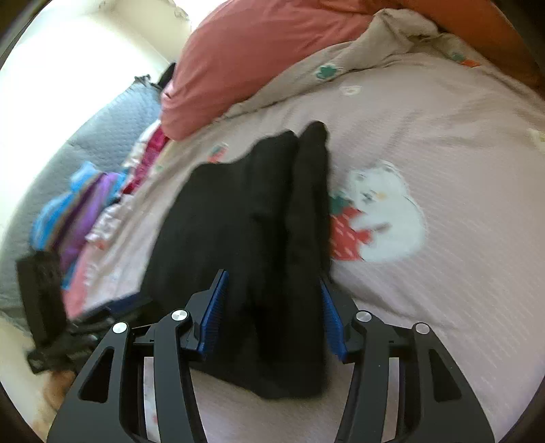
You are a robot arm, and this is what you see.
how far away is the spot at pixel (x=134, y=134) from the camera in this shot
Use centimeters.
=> 116.6 cm
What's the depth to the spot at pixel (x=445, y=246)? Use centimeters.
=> 9.6 cm
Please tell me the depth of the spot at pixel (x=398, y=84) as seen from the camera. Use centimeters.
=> 19.4 cm
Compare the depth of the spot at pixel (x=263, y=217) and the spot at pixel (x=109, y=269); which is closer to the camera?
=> The spot at pixel (x=263, y=217)
